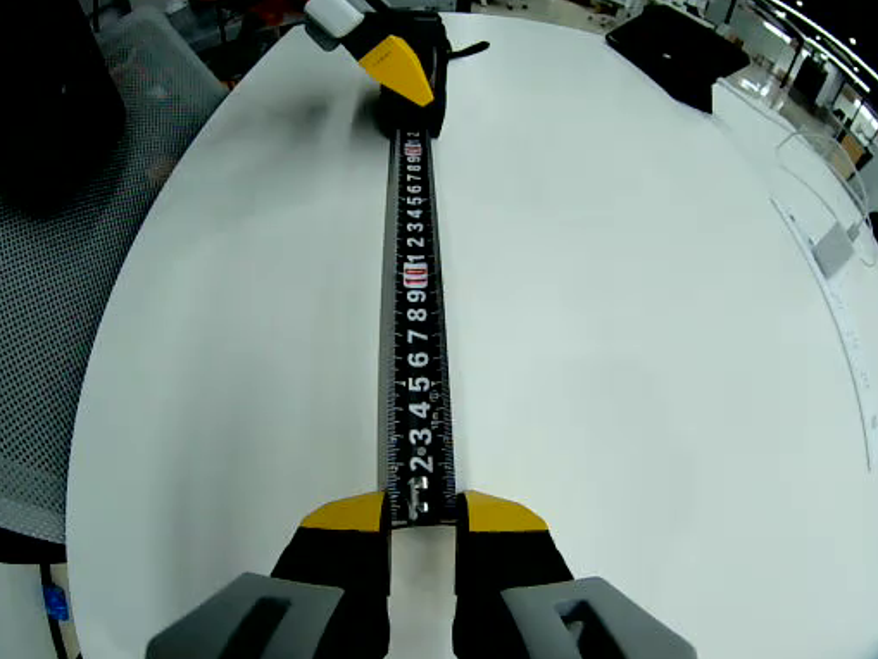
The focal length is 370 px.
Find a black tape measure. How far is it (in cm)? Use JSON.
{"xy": [418, 395], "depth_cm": 12.7}
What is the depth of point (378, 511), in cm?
8.9
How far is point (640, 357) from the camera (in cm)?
16.0
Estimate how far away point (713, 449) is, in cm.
13.6
